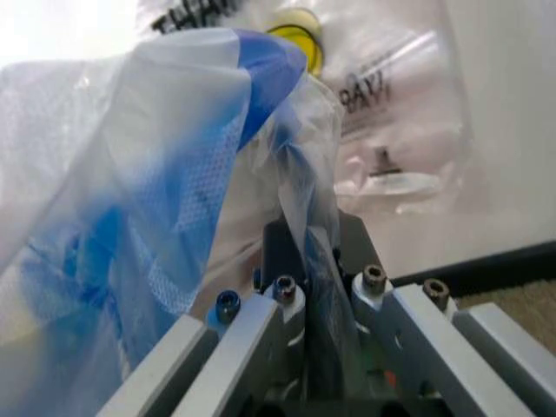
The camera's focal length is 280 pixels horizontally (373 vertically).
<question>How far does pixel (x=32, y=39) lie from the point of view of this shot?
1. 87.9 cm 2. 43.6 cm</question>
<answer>2</answer>
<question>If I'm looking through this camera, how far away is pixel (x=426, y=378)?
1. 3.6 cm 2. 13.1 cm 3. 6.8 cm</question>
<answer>3</answer>
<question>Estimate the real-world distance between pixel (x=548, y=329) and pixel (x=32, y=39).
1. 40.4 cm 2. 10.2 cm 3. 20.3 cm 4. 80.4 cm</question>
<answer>4</answer>
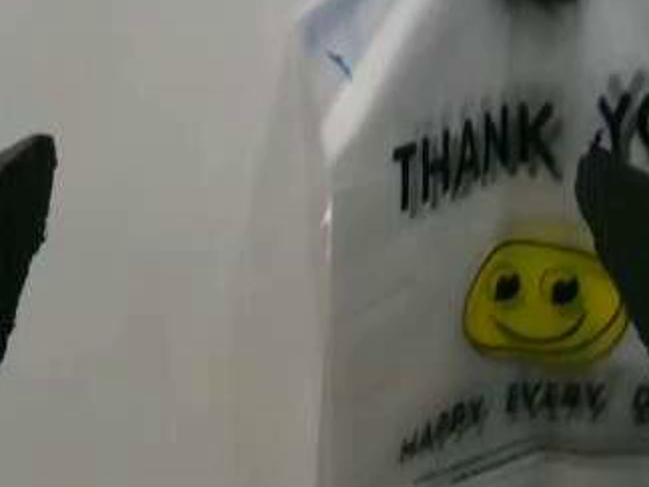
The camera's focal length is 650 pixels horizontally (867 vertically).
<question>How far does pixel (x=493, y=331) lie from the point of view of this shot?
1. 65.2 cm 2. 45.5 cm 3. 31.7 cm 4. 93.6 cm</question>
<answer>2</answer>
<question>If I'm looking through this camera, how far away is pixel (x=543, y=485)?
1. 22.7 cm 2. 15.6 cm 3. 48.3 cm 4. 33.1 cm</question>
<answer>3</answer>
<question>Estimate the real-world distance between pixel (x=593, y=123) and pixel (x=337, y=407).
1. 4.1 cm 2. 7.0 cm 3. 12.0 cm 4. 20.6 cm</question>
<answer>4</answer>
